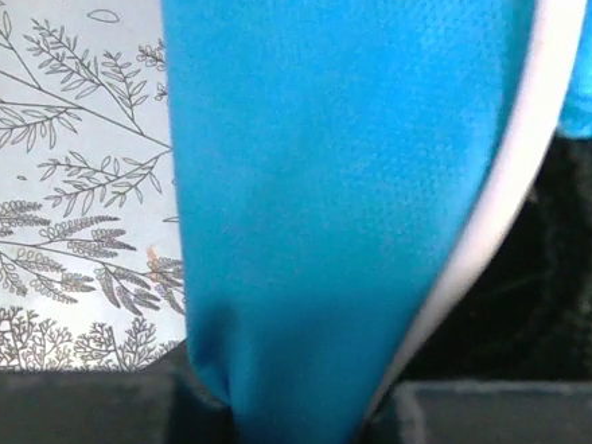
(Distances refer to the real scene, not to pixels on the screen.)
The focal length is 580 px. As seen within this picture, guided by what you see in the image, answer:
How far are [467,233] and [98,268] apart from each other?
185mm

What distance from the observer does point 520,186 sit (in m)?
0.072

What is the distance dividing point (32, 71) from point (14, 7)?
0.024 m

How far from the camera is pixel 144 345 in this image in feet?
0.775

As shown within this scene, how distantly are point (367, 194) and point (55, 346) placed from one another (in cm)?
6.0

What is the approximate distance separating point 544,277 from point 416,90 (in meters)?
0.030

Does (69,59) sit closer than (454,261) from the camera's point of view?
No

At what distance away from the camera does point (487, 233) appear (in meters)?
0.072

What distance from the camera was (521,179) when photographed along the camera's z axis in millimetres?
72

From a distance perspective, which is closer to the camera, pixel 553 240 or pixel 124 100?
pixel 553 240

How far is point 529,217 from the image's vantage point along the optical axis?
0.247 feet

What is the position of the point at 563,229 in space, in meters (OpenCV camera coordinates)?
(0.035, 0.001, 0.075)

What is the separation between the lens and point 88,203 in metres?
0.225

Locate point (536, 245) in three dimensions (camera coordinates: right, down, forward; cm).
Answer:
(3.2, 0.3, 7.5)

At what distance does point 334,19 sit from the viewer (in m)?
0.078

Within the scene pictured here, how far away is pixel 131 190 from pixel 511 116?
0.185 meters

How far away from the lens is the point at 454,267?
72 mm

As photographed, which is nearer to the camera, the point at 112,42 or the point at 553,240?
the point at 553,240

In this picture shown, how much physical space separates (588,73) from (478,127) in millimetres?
17

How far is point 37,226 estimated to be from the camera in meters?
0.217

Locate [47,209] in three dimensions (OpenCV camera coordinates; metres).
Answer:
(-0.093, -0.005, 0.219)
